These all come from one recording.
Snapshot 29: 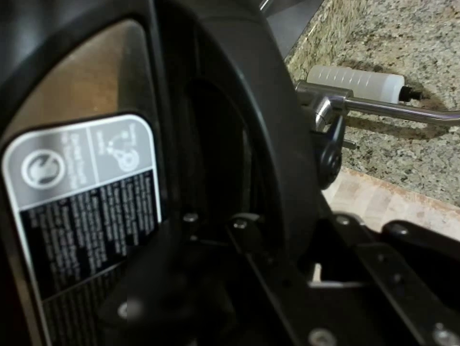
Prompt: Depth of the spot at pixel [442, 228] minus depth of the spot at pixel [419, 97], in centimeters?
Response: -13.8 cm

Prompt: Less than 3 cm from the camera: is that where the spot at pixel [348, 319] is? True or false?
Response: false

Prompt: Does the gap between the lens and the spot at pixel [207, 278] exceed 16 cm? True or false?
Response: false

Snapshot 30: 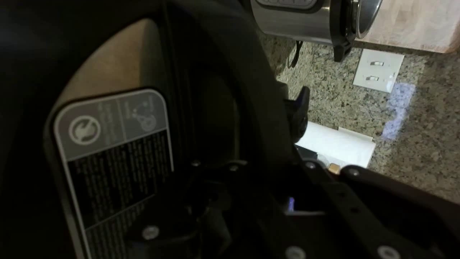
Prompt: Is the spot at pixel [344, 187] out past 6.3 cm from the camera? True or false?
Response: true

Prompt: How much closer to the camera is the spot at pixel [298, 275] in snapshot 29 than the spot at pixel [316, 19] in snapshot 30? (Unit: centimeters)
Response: 29.3 cm

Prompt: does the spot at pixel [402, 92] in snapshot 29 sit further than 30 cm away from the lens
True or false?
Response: true

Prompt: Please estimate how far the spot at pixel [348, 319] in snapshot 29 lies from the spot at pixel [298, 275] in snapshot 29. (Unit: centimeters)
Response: 1.9 cm

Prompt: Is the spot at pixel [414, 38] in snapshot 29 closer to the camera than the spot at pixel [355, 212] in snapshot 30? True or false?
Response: false

